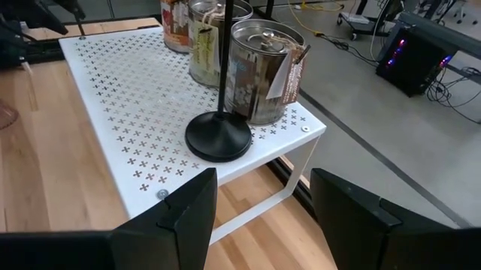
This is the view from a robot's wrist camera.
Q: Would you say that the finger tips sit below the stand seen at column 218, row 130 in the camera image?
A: yes
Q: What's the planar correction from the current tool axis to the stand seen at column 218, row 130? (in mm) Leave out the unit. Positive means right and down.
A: -37, 23
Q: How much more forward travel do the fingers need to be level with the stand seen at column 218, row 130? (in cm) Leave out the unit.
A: 12.6
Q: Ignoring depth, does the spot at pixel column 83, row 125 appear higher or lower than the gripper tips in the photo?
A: higher
